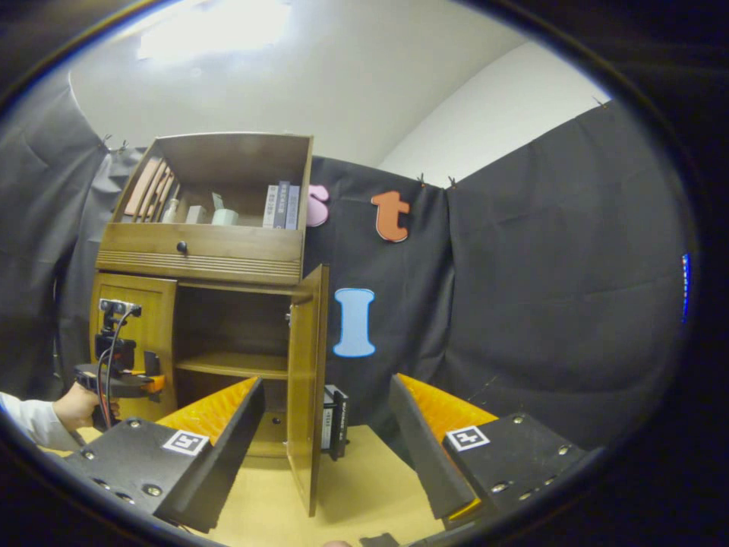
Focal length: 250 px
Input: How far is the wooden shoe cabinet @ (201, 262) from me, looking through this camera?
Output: About 448 mm
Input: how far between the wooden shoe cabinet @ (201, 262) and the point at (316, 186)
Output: About 757 mm
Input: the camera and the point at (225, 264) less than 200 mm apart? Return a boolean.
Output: False
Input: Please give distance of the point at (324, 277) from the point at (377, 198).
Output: About 984 mm
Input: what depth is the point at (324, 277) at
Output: About 259 mm
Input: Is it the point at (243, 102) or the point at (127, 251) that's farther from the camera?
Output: The point at (243, 102)
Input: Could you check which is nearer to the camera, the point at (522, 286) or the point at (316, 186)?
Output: The point at (522, 286)
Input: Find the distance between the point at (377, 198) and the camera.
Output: About 1143 mm
